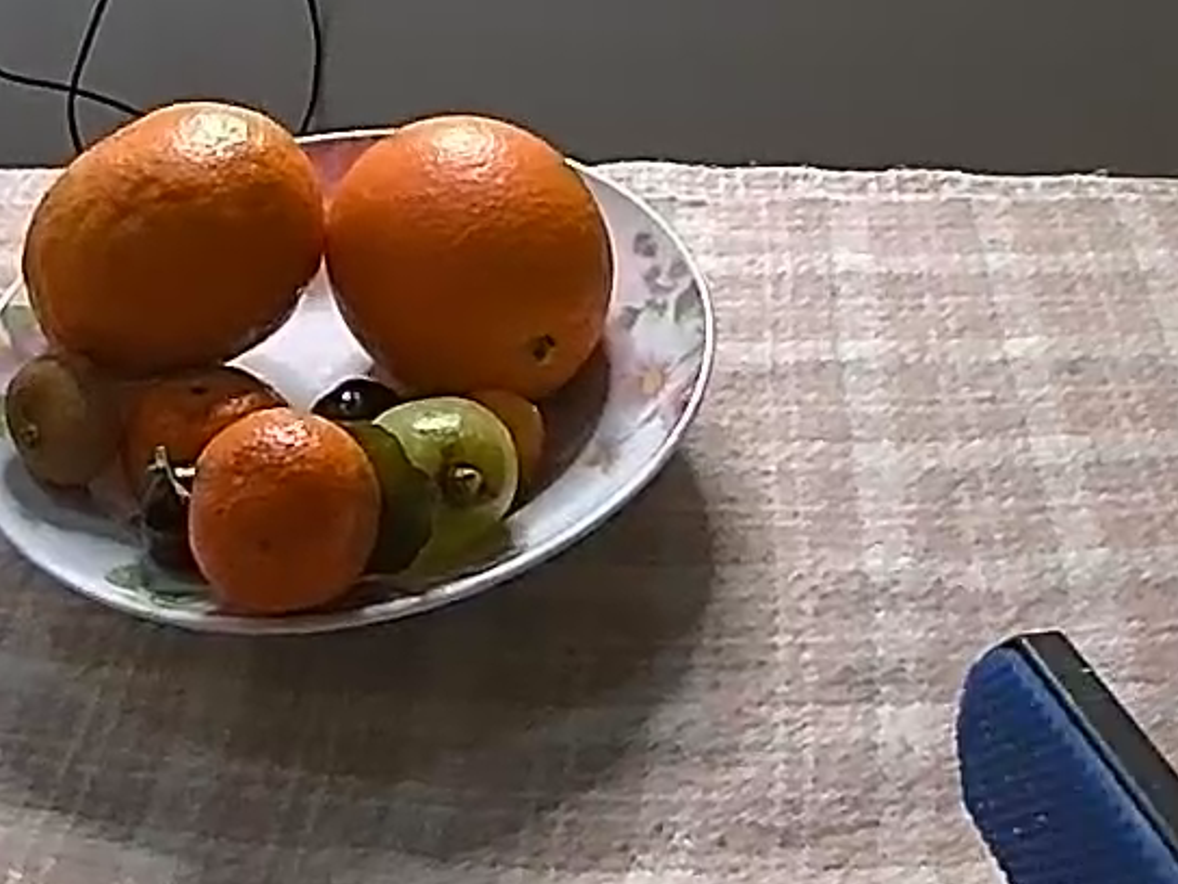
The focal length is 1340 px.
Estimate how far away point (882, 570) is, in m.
0.27
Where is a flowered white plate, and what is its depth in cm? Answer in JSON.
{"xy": [635, 397], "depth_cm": 29.3}
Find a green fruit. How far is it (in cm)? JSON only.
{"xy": [408, 505], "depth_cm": 24.9}
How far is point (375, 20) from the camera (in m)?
0.71
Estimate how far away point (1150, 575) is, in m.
0.26
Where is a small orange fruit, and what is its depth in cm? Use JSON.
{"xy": [286, 495], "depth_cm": 23.1}
